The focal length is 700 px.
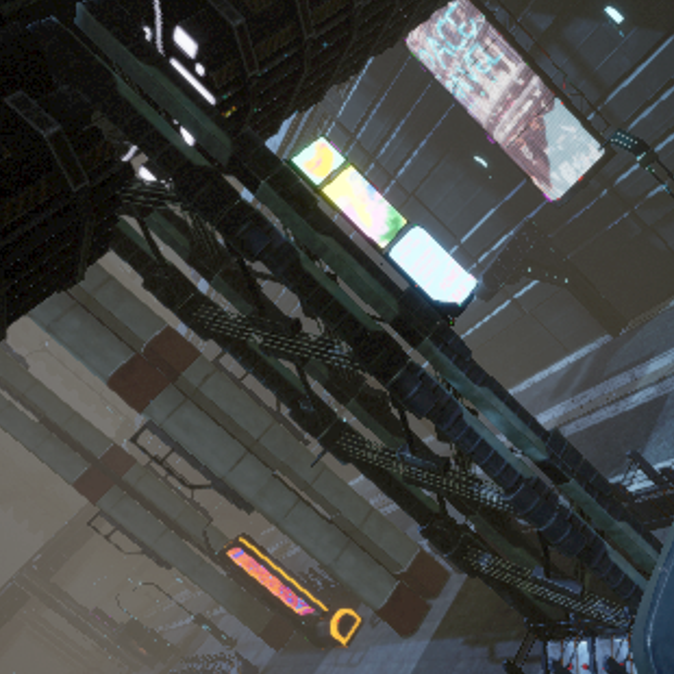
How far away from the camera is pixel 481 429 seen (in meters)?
9.48

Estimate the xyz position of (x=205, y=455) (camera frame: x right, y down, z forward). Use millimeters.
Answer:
(-3238, 3081, 17734)

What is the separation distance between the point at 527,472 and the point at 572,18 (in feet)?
46.5

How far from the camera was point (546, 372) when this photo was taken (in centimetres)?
2632

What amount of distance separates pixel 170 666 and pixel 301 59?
4364 centimetres

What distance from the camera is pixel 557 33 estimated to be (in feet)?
63.2

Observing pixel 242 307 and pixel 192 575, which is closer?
pixel 242 307

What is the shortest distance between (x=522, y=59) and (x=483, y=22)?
5.23 feet

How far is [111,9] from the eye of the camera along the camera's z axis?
9.87m

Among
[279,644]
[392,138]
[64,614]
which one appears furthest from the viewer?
[64,614]

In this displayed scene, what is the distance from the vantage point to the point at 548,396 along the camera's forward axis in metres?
23.9

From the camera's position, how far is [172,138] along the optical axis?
9.45 m

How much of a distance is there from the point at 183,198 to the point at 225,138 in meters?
1.06

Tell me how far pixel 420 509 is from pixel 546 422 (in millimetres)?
11730

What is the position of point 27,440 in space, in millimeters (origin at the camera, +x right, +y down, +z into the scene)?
(-11114, 3971, 26563)

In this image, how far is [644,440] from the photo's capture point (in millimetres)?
15575

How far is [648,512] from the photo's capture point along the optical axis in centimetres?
1228

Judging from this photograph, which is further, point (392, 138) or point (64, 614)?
point (64, 614)

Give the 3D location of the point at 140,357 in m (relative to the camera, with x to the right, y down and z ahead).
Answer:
(-4.79, 0.66, 18.08)

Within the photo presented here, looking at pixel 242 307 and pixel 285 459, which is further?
pixel 285 459

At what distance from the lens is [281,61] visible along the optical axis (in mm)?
11171

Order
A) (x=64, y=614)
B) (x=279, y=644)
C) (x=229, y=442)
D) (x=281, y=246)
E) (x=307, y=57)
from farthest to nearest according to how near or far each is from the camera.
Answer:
(x=64, y=614) > (x=279, y=644) > (x=229, y=442) > (x=307, y=57) > (x=281, y=246)

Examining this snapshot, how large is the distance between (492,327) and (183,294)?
17788mm
